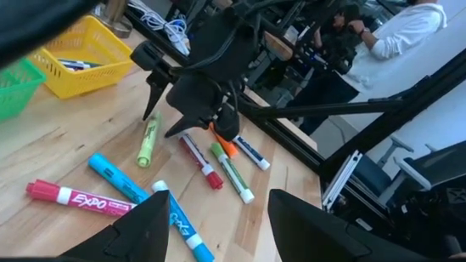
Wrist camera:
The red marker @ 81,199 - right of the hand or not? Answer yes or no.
no
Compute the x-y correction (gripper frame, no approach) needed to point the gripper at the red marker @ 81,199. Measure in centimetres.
12.9 to the left / 8.2 down
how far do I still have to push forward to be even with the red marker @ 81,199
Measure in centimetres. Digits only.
15.0
